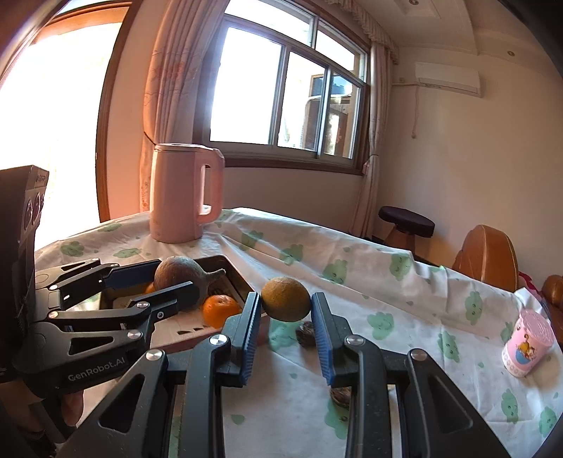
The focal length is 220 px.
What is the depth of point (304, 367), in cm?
21.2
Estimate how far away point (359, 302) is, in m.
0.328
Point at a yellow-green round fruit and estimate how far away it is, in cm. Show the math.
Pixel: (286, 305)
Opposite edges: (261, 299), (310, 299)
Size in pixels = 310 - 261 = 49 px
Real size: about 2.7 cm
Distance = focal length * real size / size in pixels = 220 * 2.7 / 49 = 12.1 cm
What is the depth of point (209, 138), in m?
1.124
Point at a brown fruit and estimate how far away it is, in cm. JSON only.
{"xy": [179, 275], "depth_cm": 14.3}
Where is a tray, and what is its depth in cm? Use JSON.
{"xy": [234, 273], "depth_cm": 30.9}
